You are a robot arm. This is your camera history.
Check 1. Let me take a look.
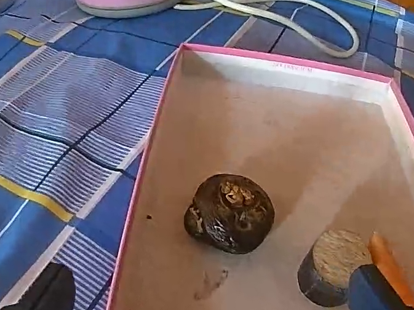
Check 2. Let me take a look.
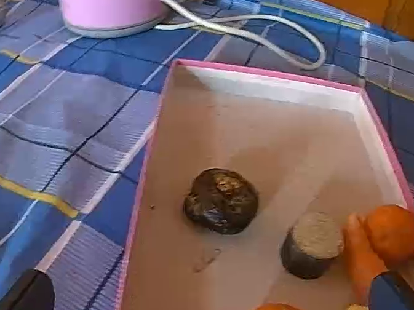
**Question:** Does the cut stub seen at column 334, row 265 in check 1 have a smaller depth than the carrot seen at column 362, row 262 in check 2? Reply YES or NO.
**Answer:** YES

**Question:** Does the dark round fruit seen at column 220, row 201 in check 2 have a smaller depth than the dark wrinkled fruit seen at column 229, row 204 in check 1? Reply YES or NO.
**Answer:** NO

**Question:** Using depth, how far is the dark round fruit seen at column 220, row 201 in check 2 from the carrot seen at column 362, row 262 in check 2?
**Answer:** 9.8 centimetres

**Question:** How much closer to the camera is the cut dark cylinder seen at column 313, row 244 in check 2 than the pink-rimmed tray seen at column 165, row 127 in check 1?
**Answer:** 3.7 centimetres

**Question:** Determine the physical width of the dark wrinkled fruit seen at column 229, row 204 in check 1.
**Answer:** 4.6 centimetres

